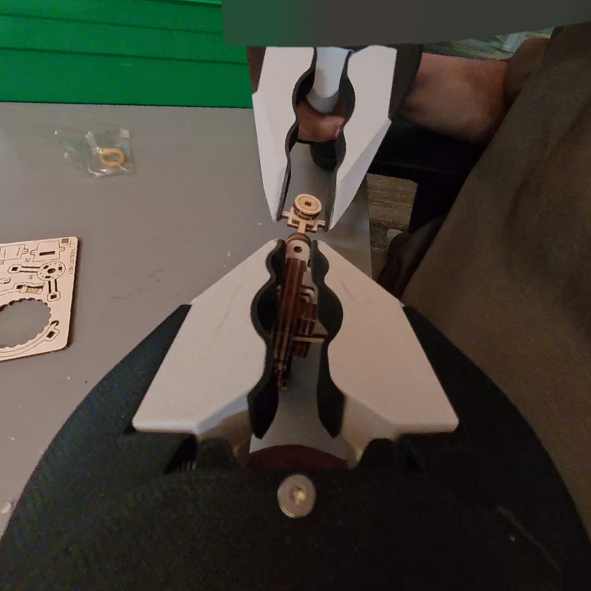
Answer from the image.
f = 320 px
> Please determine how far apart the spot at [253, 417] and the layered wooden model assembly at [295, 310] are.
7.2 centimetres
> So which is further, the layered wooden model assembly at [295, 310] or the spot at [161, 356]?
the layered wooden model assembly at [295, 310]
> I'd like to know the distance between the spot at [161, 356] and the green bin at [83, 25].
35.3 centimetres
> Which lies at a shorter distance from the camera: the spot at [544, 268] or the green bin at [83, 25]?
the spot at [544, 268]
